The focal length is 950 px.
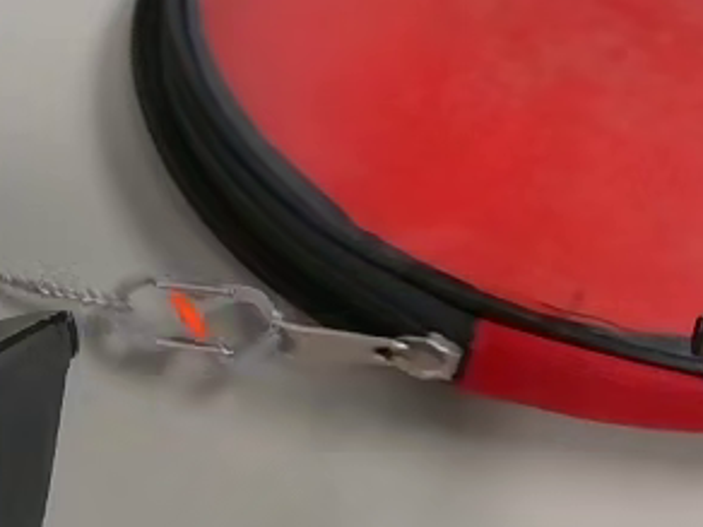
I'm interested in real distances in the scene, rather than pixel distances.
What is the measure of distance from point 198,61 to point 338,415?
0.230 feet

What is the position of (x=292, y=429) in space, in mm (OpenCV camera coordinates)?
(-10, 28, 161)

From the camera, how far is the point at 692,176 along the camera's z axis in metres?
0.187

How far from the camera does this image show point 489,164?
0.180 metres

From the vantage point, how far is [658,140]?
191mm

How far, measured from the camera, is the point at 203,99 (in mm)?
173

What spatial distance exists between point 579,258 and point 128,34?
0.112 meters

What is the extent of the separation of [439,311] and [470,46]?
0.072 meters

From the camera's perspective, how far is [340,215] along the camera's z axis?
0.532 feet

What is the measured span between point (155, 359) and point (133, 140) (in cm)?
5.1

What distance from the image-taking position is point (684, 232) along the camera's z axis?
0.584ft

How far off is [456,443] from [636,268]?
4.5 centimetres

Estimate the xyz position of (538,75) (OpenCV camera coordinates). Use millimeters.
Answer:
(38, -39, 197)

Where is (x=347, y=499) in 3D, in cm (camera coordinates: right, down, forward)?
(-0.1, 3.8, 15.4)

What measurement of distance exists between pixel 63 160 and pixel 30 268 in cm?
2.7

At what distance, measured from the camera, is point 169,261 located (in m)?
0.176

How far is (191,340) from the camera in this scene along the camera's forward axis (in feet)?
0.544

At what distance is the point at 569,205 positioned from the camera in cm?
17.7
